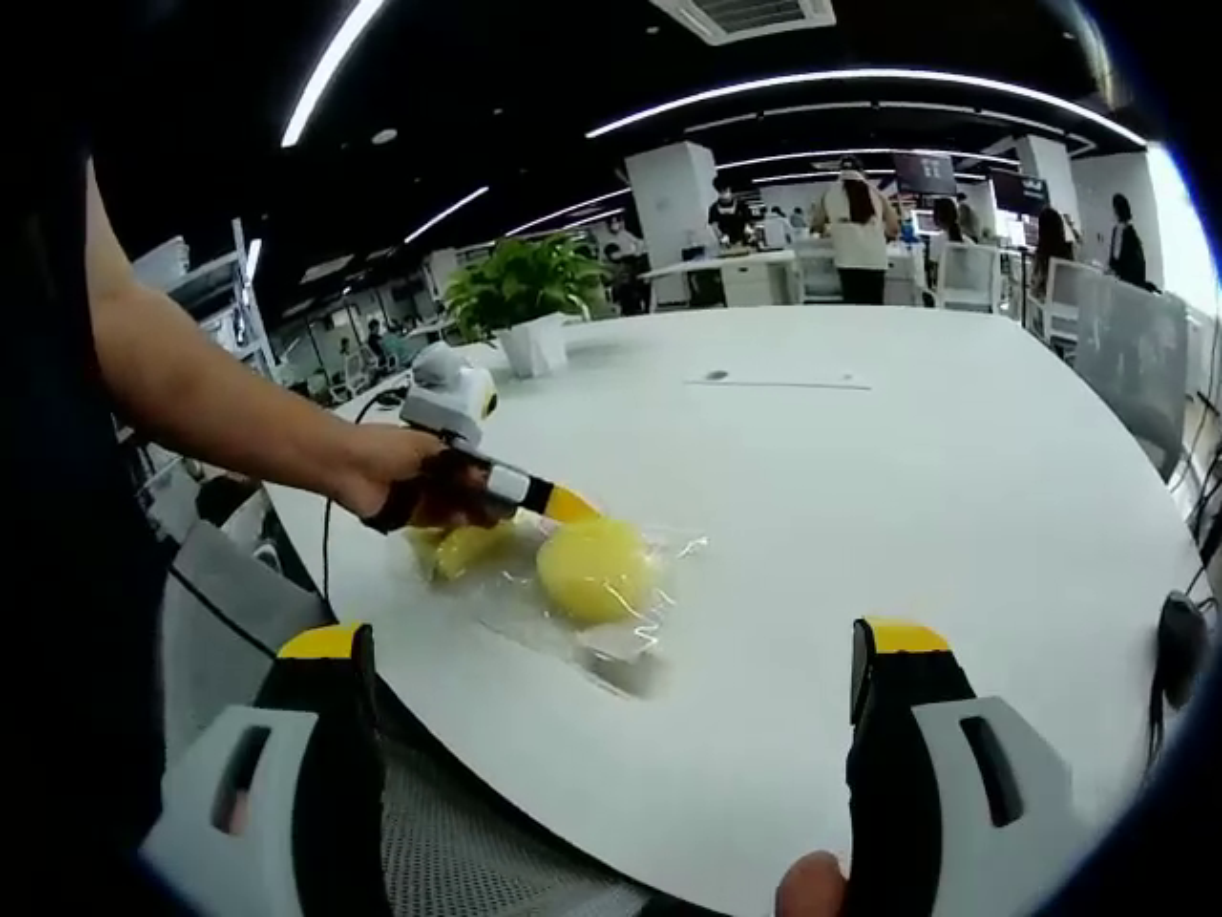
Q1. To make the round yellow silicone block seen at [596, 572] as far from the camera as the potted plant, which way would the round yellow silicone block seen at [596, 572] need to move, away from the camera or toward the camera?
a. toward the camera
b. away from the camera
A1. b. away from the camera

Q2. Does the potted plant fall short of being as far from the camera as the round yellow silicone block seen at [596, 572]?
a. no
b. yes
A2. a. no

